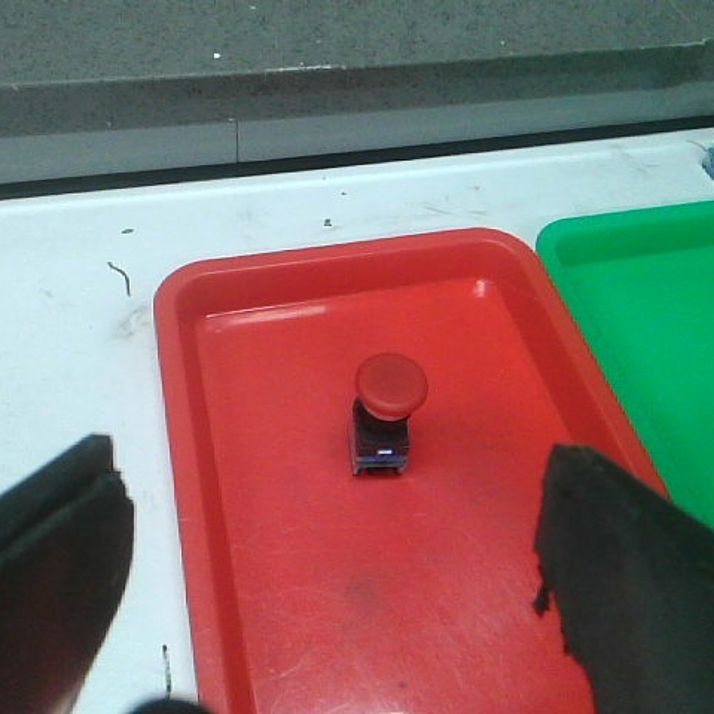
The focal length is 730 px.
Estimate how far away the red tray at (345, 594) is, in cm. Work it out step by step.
True span: about 25.8 cm
Opposite edges: (179, 511), (646, 456)
Span in pixels = sqrt((646 - 179)^2 + (511 - 456)^2) = 470 px
Depth = focal length * true span / span in pixels = 730 * 25.8 / 470 = 40.1 cm
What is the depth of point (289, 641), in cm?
36.2
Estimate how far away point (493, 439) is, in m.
0.44
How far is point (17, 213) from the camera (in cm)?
53.2
